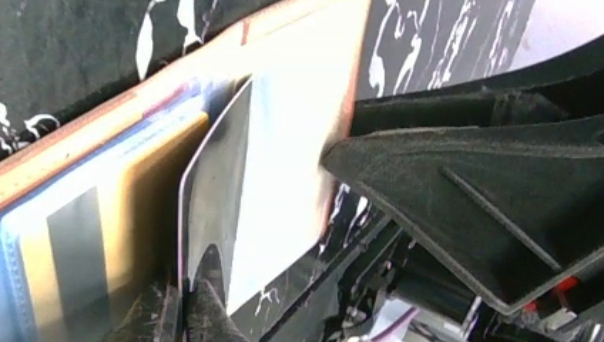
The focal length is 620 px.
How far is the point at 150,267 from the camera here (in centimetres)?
14.3

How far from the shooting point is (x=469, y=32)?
401mm

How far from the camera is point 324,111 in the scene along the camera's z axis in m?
0.205

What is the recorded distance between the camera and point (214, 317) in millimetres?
111

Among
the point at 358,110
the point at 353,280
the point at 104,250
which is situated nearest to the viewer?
the point at 104,250

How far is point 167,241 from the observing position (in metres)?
0.146

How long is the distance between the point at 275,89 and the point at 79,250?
3.08 inches

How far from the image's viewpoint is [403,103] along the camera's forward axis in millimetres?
226

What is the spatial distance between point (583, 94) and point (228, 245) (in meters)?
0.127

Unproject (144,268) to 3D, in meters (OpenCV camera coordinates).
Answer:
(-0.037, 0.023, 0.141)

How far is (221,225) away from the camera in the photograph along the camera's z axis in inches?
6.66

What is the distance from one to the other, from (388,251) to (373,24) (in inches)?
7.63

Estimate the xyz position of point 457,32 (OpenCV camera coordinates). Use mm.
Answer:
(86, -78, 375)

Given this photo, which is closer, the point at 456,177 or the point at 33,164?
the point at 33,164

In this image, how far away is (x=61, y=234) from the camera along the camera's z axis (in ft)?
0.364

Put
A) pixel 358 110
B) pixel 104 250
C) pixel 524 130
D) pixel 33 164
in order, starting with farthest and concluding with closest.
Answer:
pixel 358 110 → pixel 524 130 → pixel 104 250 → pixel 33 164

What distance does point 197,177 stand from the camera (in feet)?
0.468

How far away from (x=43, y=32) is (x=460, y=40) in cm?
32.4

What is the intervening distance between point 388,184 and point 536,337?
22.3 centimetres

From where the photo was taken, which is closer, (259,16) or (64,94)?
(64,94)

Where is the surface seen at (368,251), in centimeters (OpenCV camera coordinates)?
(3.8, 4.8, 37.8)

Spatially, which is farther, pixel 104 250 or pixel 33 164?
pixel 104 250

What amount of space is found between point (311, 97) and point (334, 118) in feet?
0.067
